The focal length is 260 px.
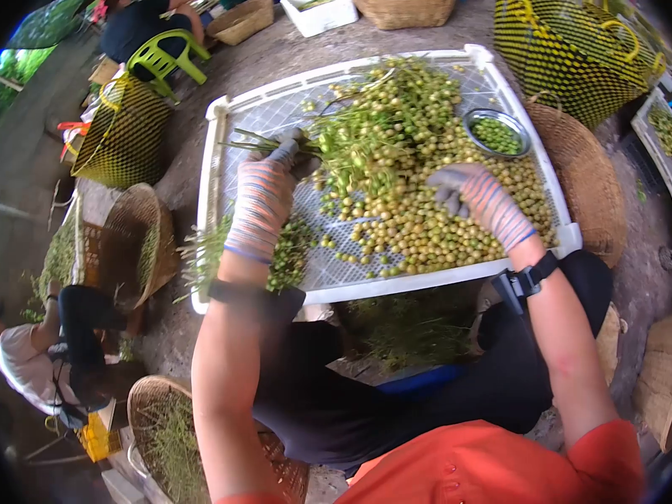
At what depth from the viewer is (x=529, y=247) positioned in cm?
24.9

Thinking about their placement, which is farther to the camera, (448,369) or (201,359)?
(448,369)

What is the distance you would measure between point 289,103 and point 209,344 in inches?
24.86

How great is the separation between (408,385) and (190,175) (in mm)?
1230

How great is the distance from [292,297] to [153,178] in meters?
1.279

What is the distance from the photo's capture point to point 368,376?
70.9 cm

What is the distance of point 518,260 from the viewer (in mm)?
268

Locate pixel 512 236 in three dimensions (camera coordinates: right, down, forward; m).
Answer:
(0.217, -0.019, 0.265)

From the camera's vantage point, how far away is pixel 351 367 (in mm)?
711

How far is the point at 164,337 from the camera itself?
897mm

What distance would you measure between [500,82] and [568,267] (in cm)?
49.7

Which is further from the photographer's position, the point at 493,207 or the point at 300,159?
the point at 300,159

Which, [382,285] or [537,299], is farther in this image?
[382,285]

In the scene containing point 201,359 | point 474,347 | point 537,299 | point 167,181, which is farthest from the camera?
point 167,181

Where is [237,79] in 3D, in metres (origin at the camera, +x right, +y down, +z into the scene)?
(-0.580, -1.003, 1.183)

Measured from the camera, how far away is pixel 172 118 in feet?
3.770

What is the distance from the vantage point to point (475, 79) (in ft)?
1.651

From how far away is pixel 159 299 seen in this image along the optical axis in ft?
3.144

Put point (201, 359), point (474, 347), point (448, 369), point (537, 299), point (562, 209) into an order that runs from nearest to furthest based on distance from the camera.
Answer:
1. point (201, 359)
2. point (537, 299)
3. point (562, 209)
4. point (448, 369)
5. point (474, 347)

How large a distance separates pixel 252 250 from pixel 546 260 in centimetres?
34.9

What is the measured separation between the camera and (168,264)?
0.879 m

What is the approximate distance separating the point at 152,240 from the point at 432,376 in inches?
46.76

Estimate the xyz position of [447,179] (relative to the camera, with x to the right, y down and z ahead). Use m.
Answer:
(0.149, -0.097, 0.315)
